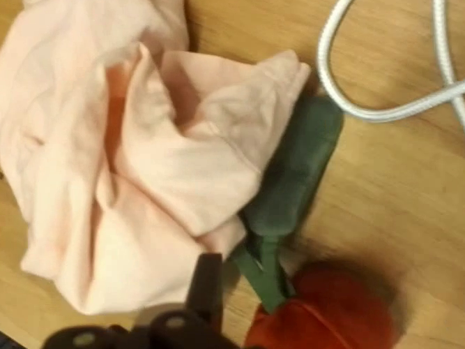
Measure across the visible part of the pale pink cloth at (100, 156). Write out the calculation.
Actual span ≈ 14.8 cm
Edge pixels: (23, 268), (186, 34)
Apparent span = √((186 − 23)² + (268 − 34)²) = 285 px
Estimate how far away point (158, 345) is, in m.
0.11
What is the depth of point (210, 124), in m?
0.24
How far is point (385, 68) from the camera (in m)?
0.26
